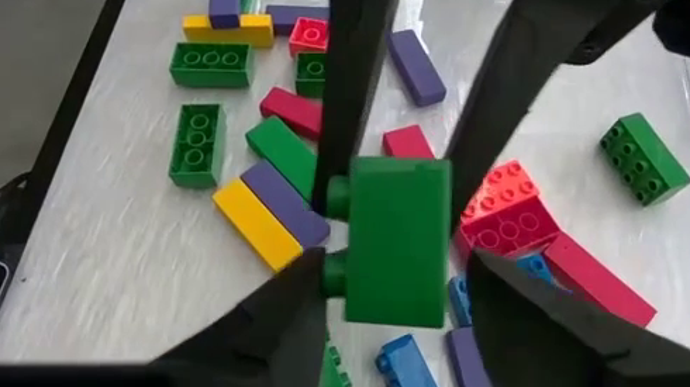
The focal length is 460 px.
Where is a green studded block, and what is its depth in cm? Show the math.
Location: (393, 239)
Edges: (383, 324), (392, 157)
Size in pixels = √((392 − 383)² + (324 − 157)²) = 167 px
Physical size ≈ 3.4 cm
Depth = focal length × physical size ÷ size in pixels = 460 × 3.4 ÷ 167 = 9.4 cm
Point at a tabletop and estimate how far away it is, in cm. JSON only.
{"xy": [109, 208], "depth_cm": 34.3}
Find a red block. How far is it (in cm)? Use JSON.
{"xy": [511, 213], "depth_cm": 32.4}
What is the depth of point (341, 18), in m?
0.10
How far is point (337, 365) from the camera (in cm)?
27.3
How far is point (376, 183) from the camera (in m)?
0.09
